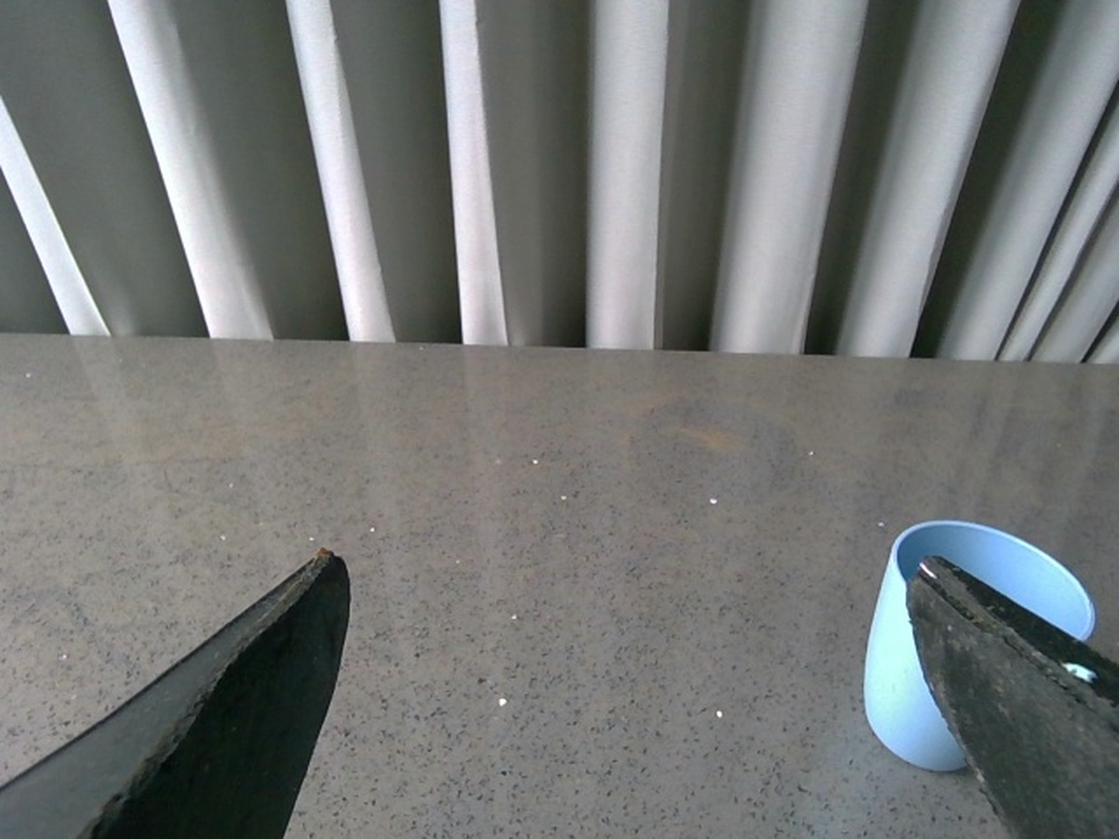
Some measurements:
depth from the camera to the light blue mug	322 millimeters.
